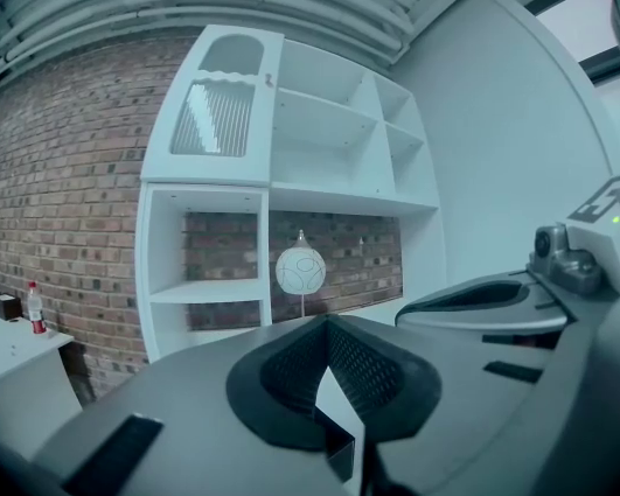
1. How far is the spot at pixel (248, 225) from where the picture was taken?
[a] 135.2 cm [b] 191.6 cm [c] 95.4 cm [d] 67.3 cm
d
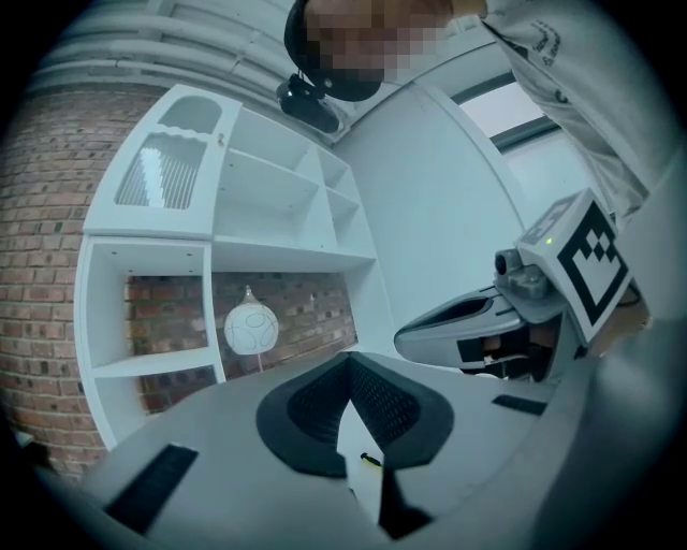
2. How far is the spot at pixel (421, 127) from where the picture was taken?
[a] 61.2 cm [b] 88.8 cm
b
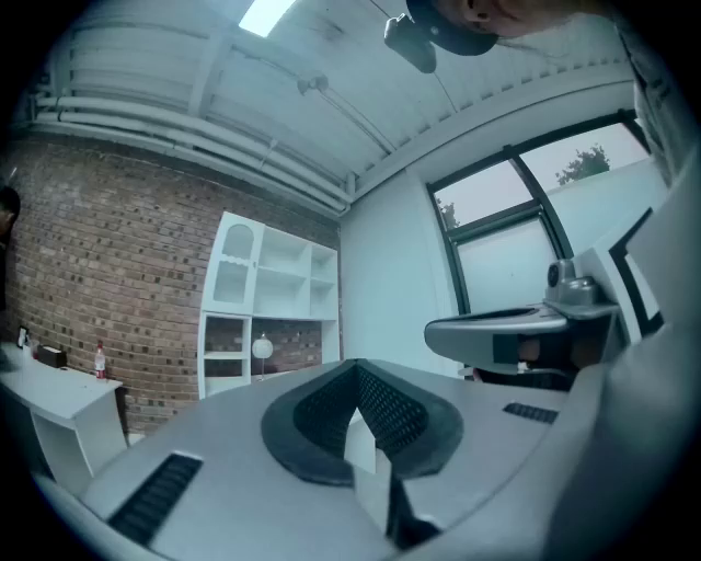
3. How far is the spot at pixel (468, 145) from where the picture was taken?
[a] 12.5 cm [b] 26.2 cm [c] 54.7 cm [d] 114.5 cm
d
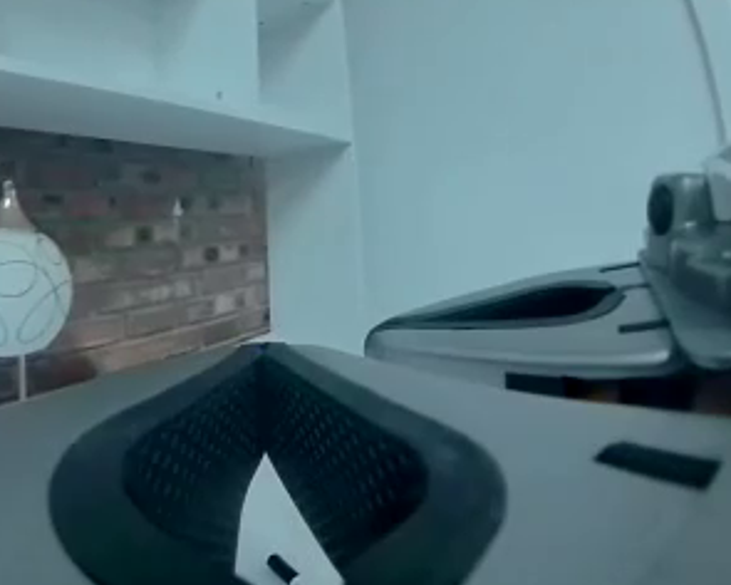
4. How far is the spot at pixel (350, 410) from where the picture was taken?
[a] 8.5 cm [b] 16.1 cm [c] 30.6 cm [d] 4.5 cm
a
